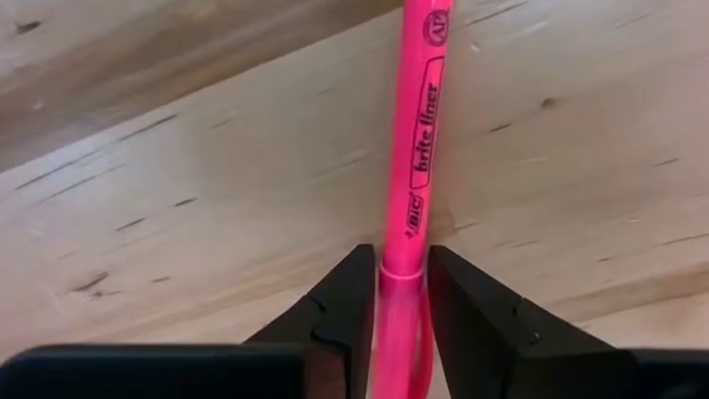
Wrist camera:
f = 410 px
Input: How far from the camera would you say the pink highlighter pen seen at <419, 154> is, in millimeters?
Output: 91 millimeters
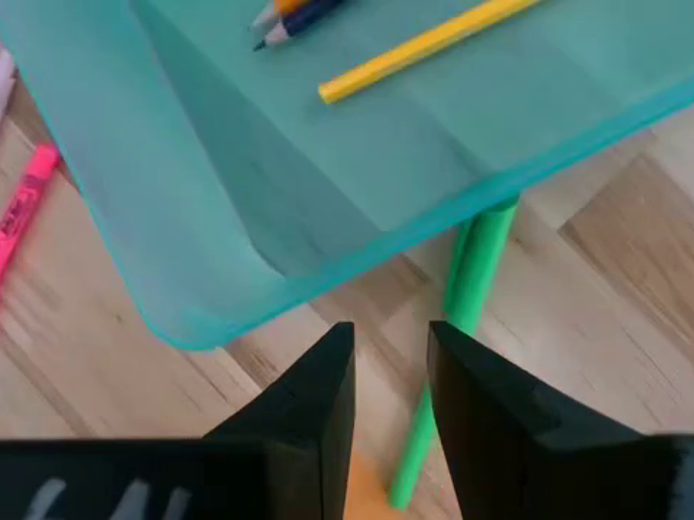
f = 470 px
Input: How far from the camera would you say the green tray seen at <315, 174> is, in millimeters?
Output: 188 millimeters
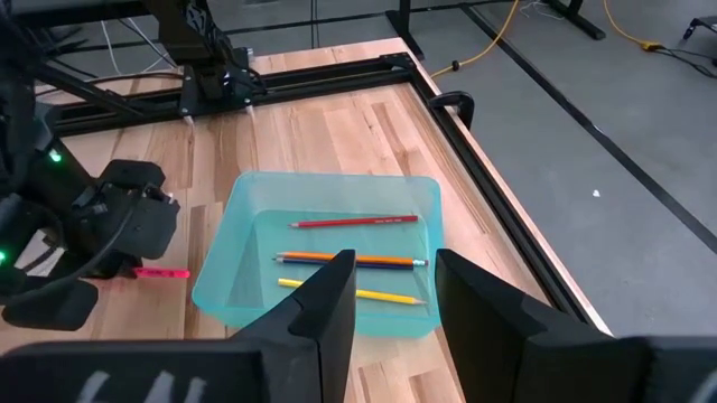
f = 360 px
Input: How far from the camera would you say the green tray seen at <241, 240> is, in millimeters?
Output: 462 millimeters
